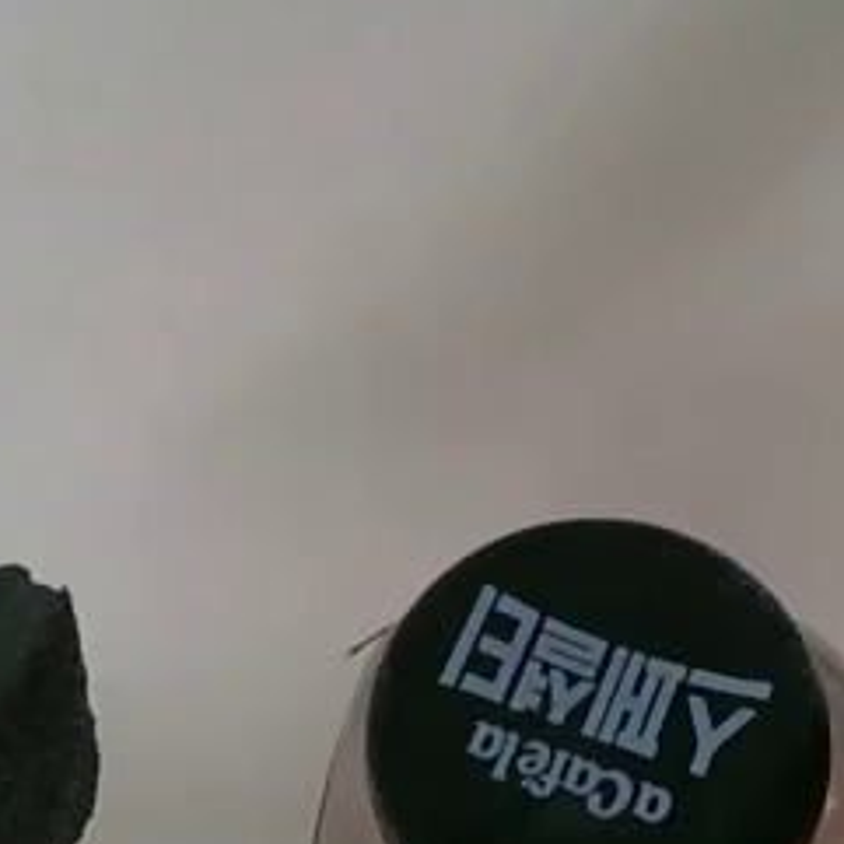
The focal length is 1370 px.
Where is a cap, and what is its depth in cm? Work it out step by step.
Pixel: (597, 712)
Opposite edges: (369, 761), (828, 761)
Size in pixels = 828 - 369 = 459 px
Real size ~ 3.8 cm
Distance = focal length * real size / size in pixels = 1370 * 3.8 / 459 = 11.3 cm
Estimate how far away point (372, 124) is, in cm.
36.4
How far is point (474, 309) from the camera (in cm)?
33.6
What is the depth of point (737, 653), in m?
0.116
